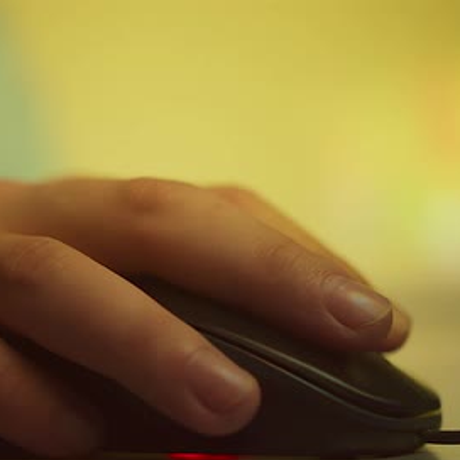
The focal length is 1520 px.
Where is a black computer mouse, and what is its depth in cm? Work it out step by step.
Pixel: (288, 394)
Edges: (75, 377), (440, 415)
Size in the image = √((440 - 75)² + (415 - 377)²) = 367 px
Actual size ≈ 7.6 cm
Distance = focal length × actual size / size in the image = 1520 × 7.6 / 367 = 31.5 cm
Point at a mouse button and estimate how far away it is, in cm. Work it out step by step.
Pixel: (342, 372)
Edges: (205, 328), (438, 408)
Size in the image = √((438 - 205)² + (408 - 328)²) = 246 px
Actual size ≈ 5.1 cm
Distance = focal length × actual size / size in the image = 1520 × 5.1 / 246 = 31.5 cm
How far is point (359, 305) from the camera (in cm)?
31.3
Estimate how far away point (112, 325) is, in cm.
30.8
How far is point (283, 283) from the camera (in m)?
0.313
